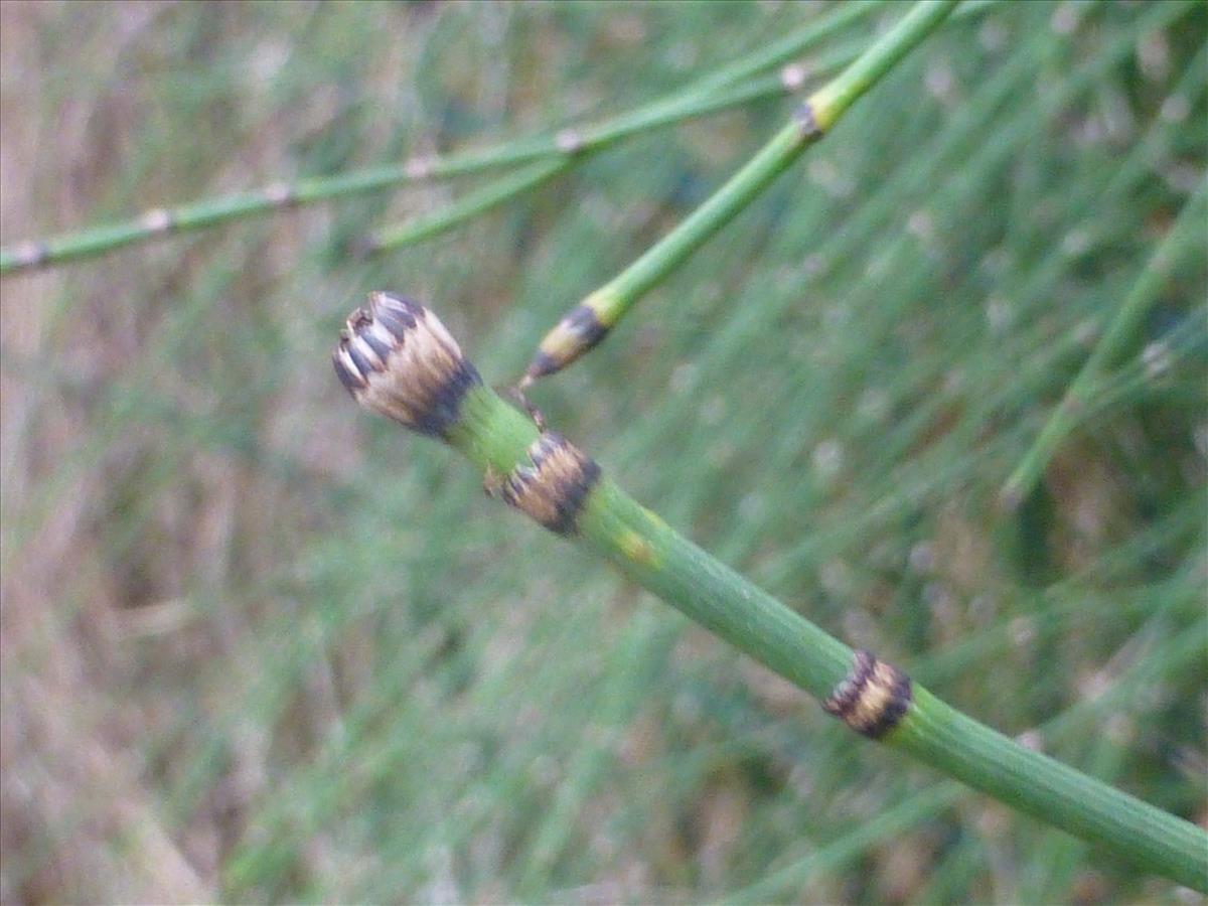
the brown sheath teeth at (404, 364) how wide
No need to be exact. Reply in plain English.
A gripper closing on the brown sheath teeth at (404, 364) needs an opening of about 9 mm.
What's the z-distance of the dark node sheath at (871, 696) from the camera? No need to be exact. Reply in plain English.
The estimated depth of the dark node sheath at (871, 696) from the camera is 170 mm.
